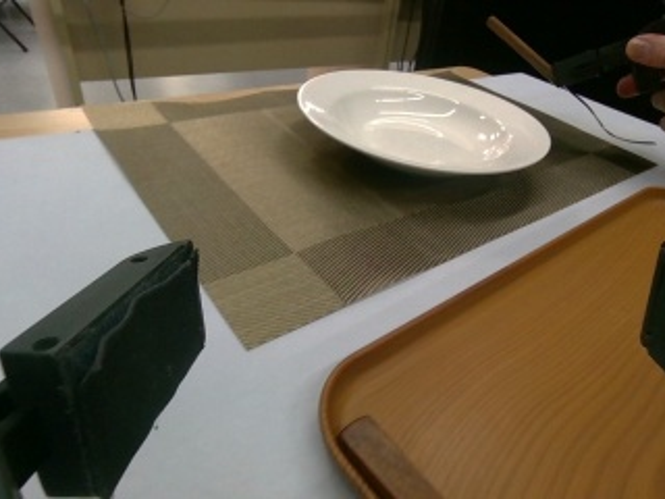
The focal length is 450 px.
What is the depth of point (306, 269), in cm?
25.5
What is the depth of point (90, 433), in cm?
6.0
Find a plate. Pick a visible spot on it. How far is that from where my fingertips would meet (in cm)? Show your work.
Where the fingertips would meet: at (413, 257), depth: about 11.2 cm
Plate: at (418, 119), depth: about 44.2 cm
Ahead = object depth - fingertip depth = 44.2 - 11.2 = 33.0 cm
Right of the fingertips: about 3.4 cm
Down from the fingertips: about -13.0 cm
Distance = sqrt(ahead^2 + right^2 + down^2) = sqrt(33.0^2 + 3.4^2 + (-13.0)^2) = 35.6 cm
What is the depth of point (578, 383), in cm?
21.2
